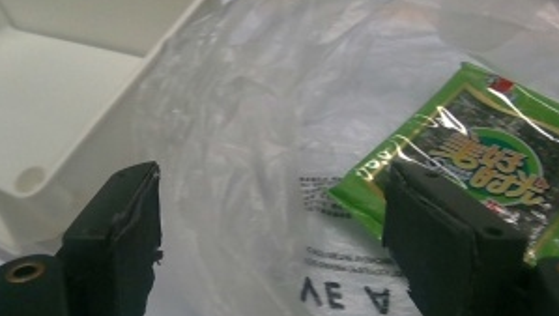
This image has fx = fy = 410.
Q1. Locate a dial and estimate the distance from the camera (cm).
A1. Not in the image

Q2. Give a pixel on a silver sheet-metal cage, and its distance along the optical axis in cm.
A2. Not in the image

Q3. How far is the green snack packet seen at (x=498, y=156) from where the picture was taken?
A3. Approximately 24.0cm

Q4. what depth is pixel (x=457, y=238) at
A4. Approximately 7.5cm

